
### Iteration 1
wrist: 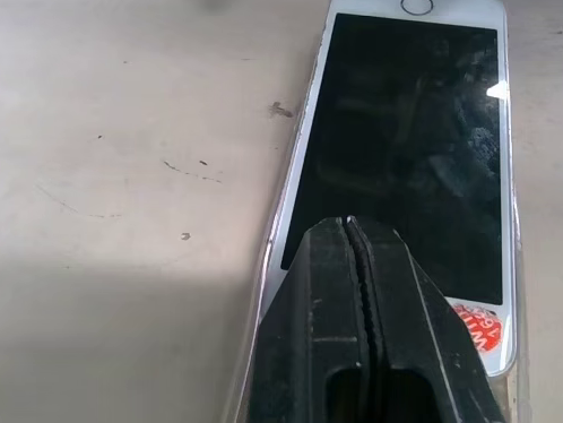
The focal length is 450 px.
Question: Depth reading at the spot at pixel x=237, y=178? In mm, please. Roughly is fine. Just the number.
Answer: 130

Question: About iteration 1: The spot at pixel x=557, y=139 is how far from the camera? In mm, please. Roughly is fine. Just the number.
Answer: 131

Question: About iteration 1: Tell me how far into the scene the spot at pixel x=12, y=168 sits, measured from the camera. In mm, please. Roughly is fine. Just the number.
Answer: 136


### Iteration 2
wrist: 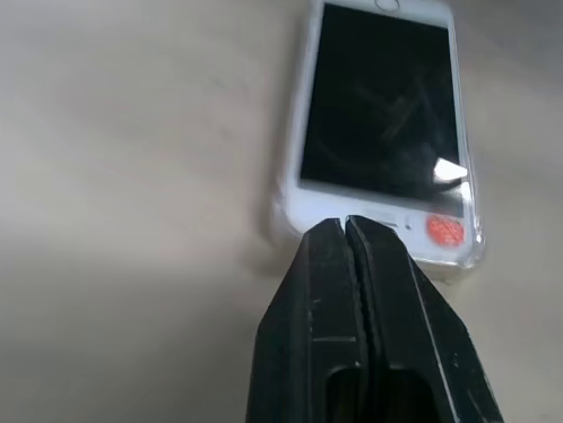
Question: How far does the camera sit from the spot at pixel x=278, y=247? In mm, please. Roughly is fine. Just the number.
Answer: 115


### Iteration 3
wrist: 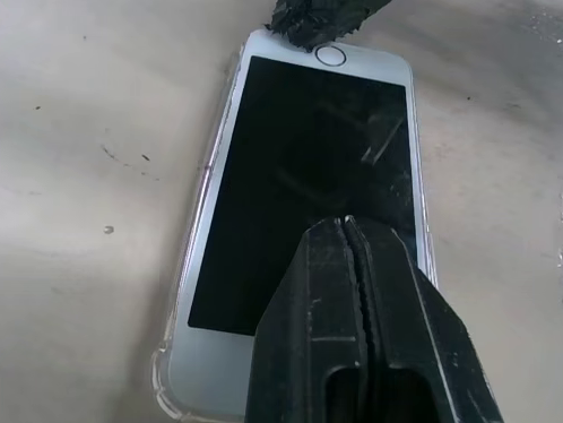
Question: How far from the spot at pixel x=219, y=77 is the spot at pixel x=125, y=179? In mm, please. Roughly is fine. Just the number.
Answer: 49

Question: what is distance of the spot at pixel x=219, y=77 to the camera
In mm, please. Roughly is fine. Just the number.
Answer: 142


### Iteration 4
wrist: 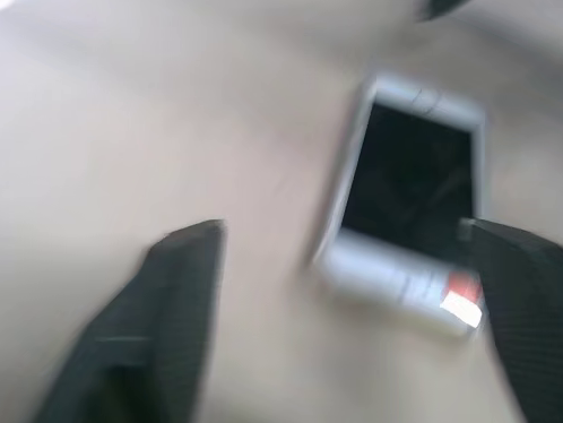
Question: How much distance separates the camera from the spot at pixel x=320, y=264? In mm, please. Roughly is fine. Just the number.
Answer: 138

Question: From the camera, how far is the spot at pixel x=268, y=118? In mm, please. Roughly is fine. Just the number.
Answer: 178

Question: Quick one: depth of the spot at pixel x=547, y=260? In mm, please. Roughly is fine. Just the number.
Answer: 71

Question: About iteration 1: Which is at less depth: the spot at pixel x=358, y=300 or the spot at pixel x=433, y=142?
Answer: spot at pixel x=358, y=300

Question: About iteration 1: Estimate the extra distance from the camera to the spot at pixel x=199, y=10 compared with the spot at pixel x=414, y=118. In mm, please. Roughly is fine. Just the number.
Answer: 49

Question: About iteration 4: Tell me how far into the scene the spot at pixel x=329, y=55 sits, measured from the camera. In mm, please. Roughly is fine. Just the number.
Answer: 214

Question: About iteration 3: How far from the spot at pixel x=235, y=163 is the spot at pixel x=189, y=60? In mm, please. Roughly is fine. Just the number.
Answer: 46

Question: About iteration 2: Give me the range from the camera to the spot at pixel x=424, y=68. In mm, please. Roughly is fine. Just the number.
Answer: 155

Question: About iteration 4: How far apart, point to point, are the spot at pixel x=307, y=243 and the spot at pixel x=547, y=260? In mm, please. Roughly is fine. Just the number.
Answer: 80

